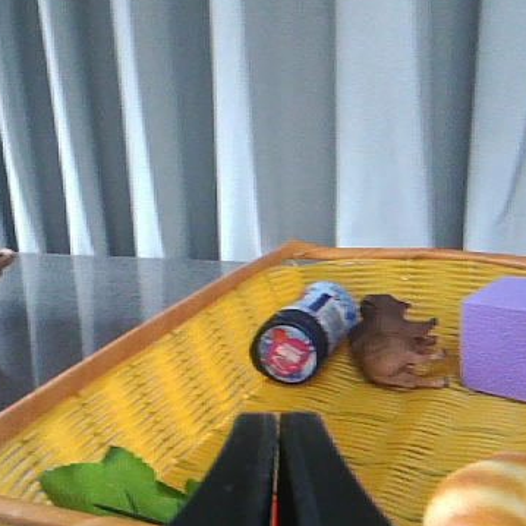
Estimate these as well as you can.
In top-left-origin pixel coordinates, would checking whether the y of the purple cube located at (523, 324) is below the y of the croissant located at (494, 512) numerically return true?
yes
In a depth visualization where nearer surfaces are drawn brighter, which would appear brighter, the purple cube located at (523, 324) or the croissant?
the croissant
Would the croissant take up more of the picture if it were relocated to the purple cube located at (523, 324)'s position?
no
